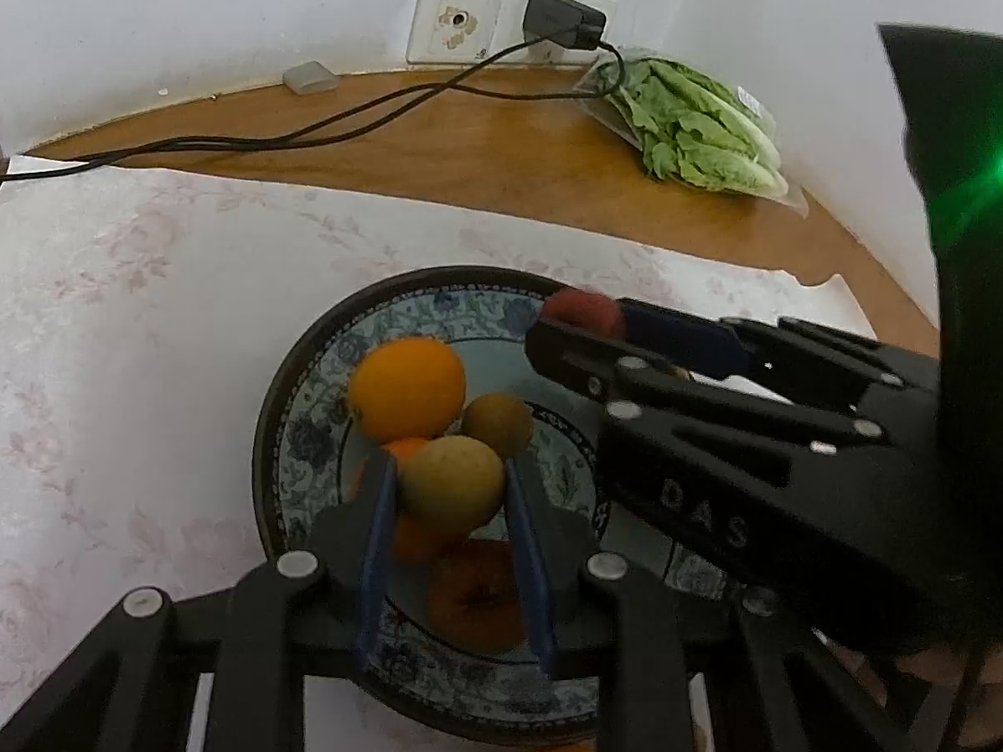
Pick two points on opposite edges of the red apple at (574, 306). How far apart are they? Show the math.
True span ≈ 2.7 cm
Opposite edges: (548, 298), (623, 321)
Span in pixels = √((623 − 548)² + (321 − 298)²) = 78 px
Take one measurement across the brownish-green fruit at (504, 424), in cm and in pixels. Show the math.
True span ≈ 2.3 cm
Opposite edges: (469, 402), (530, 441)
Span in pixels = √((530 − 469)² + (441 − 402)²) = 72 px
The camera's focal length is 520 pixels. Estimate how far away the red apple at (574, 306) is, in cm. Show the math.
Depth = focal length × true span ÷ span in pixels = 520 × 2.7 ÷ 78 = 18.0 cm
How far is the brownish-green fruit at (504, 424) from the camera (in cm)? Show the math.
Depth = focal length × true span ÷ span in pixels = 520 × 2.3 ÷ 72 = 16.6 cm
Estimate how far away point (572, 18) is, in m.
0.380
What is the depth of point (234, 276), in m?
0.206
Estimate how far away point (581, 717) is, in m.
0.111
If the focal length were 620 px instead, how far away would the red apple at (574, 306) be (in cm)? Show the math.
Depth = focal length × true span ÷ span in pixels = 620 × 2.7 ÷ 78 = 21.5 cm
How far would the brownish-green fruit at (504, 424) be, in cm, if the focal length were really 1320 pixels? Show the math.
Depth = focal length × true span ÷ span in pixels = 1320 × 2.3 ÷ 72 = 42.2 cm
